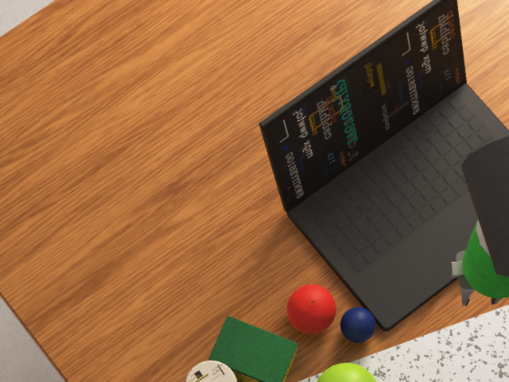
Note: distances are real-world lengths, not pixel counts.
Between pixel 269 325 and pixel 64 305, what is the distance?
0.26m

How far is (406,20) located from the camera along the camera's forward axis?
203.4 cm

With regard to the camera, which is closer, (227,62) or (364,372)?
(364,372)

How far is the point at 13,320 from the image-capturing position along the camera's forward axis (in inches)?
118.71

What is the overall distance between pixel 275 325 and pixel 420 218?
236mm

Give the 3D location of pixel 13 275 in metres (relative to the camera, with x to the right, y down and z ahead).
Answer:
(-0.310, 0.109, 2.108)

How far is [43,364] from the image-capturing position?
2.99 meters

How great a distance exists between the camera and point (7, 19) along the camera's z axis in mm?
3237

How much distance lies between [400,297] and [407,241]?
76mm

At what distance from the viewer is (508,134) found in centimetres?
217.2

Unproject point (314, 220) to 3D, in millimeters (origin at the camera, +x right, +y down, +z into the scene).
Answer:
(78, 38, 2125)

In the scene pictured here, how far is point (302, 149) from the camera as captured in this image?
2.06 m

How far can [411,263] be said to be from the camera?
2.11m

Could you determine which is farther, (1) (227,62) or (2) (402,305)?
(1) (227,62)

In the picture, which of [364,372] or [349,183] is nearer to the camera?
[364,372]

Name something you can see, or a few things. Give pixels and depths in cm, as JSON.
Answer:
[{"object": "laptop", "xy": [386, 163], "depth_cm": 215.6}]

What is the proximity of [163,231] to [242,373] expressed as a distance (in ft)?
0.75

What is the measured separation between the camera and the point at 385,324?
2.08m
